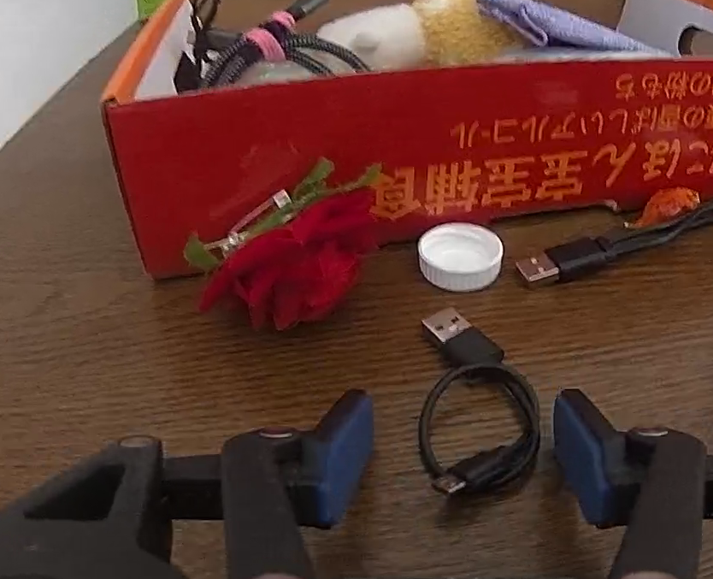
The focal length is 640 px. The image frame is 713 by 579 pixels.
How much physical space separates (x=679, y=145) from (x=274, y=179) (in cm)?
16.3

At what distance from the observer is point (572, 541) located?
141mm

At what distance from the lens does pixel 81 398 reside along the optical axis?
193 millimetres

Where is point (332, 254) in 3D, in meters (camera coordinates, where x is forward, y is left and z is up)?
(0.193, 0.007, 0.010)

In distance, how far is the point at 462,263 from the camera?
0.218 metres

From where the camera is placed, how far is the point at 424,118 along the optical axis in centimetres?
21.0

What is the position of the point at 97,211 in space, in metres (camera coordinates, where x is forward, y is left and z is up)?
(0.290, 0.126, 0.035)

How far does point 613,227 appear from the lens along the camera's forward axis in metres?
0.245

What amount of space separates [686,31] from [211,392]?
0.362 metres

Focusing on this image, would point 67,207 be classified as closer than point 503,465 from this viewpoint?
No

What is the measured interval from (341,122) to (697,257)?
147mm

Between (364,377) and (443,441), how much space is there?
34mm

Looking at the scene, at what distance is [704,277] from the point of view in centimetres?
21.6

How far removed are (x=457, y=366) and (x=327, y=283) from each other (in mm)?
46

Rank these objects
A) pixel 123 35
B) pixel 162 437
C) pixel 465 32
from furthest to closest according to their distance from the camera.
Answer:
pixel 123 35, pixel 465 32, pixel 162 437

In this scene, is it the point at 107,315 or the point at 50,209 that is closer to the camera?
the point at 107,315

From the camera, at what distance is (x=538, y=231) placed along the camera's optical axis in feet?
0.804

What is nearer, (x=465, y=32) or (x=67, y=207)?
(x=67, y=207)

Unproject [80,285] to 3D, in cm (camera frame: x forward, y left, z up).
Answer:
(24.2, 11.2, 0.0)

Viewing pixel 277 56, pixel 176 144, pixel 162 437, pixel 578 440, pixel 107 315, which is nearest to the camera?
pixel 578 440

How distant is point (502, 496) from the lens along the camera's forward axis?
0.507 ft

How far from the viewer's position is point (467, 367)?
18.6cm
